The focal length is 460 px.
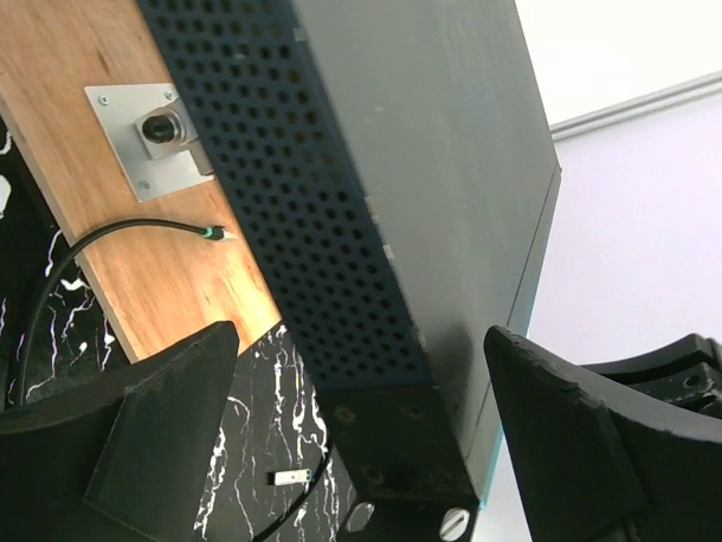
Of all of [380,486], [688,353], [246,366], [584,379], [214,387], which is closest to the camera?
[584,379]

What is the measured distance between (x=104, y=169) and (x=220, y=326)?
1.021 feet

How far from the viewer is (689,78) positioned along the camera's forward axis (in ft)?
2.723

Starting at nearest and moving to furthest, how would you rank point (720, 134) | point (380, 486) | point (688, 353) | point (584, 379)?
point (584, 379), point (380, 486), point (688, 353), point (720, 134)

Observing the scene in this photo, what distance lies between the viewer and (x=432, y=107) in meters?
0.168

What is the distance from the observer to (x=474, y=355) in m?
0.153

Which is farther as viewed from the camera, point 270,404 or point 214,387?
point 270,404

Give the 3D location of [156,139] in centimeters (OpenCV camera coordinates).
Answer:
(-17.0, -11.0, 38.5)

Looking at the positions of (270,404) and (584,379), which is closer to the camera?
(584,379)

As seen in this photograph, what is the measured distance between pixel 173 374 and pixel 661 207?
37.49 inches

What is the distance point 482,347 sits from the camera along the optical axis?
0.162 meters

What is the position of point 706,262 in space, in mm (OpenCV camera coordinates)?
(599, -15, 786)

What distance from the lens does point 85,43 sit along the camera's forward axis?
1.269 feet

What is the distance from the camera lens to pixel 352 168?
110 millimetres

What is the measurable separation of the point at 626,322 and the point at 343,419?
83.8cm

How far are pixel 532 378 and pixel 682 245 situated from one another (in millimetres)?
880

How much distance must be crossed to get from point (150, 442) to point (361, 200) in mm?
69

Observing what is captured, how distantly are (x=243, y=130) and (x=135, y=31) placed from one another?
0.410m

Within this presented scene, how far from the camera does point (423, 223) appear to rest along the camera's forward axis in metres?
0.138

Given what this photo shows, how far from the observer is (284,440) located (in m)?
0.518

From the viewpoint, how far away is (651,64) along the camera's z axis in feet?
2.753

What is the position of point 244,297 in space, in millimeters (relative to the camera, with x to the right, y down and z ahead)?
(-124, 28, 491)

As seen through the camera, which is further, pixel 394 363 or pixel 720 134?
pixel 720 134
